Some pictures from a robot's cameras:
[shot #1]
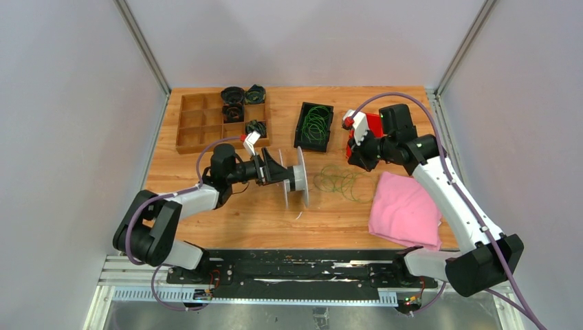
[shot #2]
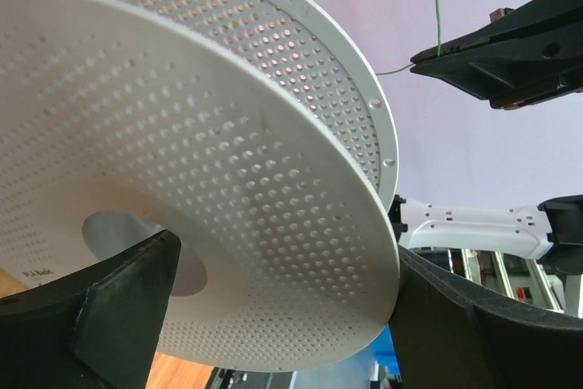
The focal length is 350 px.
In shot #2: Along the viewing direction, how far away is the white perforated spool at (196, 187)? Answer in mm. ~104 mm
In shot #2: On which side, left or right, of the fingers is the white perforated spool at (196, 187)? left
